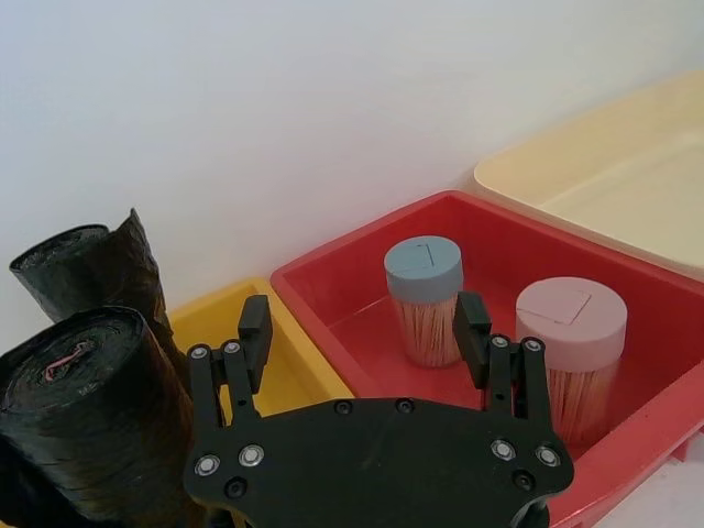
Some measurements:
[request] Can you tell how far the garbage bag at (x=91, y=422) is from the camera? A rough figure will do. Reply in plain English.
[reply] The garbage bag at (x=91, y=422) has a depth from the camera of 12cm.
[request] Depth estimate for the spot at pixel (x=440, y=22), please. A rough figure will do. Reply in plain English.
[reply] Seen from the camera, the spot at pixel (x=440, y=22) lies at a depth of 35cm.
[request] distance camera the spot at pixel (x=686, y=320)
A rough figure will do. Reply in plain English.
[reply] From the viewpoint of this photo, the spot at pixel (x=686, y=320) is 25cm away.
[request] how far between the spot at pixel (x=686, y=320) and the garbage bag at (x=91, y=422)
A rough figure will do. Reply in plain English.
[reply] A string stretched from the spot at pixel (x=686, y=320) to the garbage bag at (x=91, y=422) would measure 29cm.
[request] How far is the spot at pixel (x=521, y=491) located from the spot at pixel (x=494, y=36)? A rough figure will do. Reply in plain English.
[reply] In the real scene, the spot at pixel (x=521, y=491) and the spot at pixel (x=494, y=36) are separated by 39cm, point to point.
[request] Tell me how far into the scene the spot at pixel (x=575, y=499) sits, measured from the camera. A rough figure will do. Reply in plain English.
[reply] Relative to the camera, the spot at pixel (x=575, y=499) sits at a depth of 16cm.
